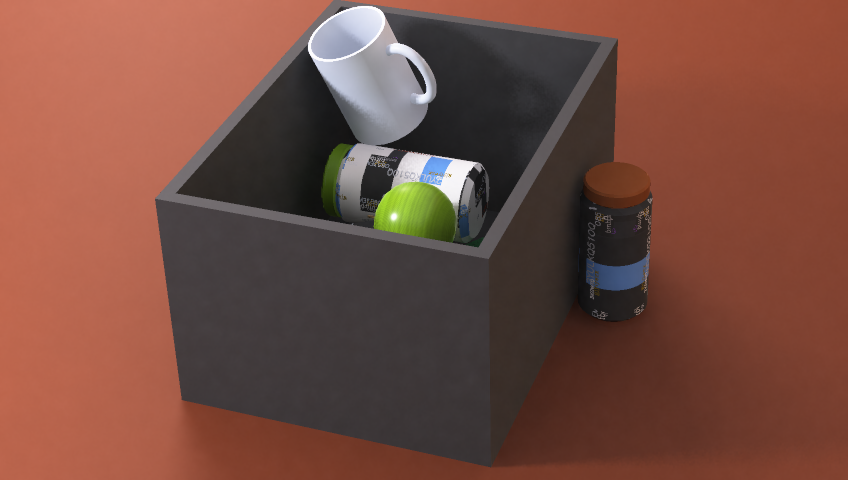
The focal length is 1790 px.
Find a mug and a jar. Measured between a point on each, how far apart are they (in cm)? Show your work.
Mug: at (371, 75), depth ~ 172.0 cm
Jar: at (614, 241), depth ~ 166.9 cm
Gap across the image ~ 27.9 cm
Depth gap = 172.0 - 166.9 = 5.1 cm
Distance = sqrt(gap across the image**2 + depth gap**2) = sqrt(27.9**2 + 5.1**2) = 28.4 cm
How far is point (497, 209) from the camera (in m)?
1.890
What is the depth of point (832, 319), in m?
1.721
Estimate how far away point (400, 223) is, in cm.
163.5
